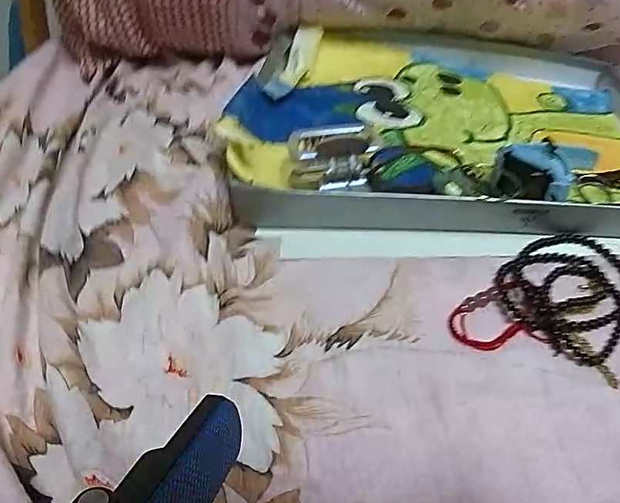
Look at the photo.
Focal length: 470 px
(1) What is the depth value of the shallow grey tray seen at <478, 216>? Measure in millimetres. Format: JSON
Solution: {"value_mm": 270}
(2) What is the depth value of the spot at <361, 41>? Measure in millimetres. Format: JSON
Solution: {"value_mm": 433}
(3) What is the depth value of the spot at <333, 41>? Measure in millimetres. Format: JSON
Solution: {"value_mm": 430}
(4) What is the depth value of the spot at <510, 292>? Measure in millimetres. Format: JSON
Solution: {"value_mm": 248}
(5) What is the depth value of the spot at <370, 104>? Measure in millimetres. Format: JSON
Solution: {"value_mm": 393}
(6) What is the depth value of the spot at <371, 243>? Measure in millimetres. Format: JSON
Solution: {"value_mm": 279}
